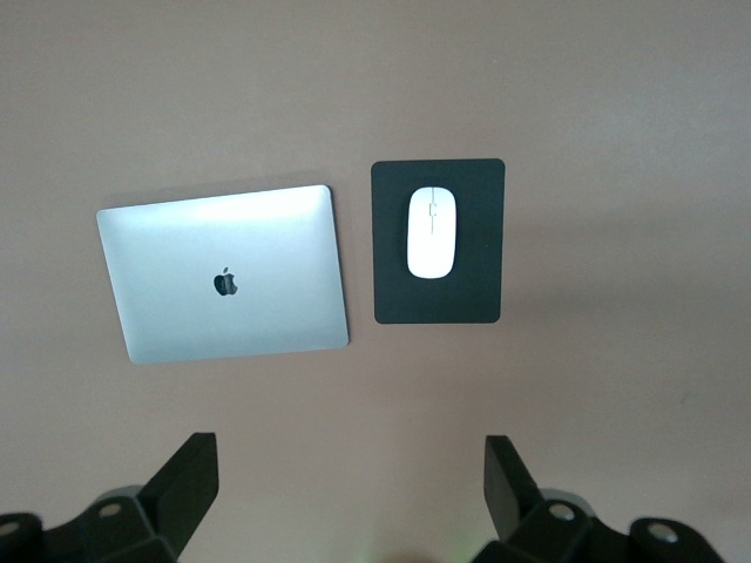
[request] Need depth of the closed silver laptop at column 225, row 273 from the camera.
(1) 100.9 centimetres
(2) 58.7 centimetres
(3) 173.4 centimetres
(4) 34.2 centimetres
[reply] 2
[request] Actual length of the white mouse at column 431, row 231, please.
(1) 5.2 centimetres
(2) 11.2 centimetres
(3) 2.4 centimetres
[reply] 2
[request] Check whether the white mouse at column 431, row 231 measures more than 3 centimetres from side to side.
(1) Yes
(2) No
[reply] 1
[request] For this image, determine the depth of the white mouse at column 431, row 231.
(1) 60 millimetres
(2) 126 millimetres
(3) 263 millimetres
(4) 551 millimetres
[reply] 4
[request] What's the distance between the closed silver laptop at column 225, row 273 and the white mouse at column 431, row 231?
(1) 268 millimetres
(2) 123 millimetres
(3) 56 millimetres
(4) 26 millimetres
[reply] 1
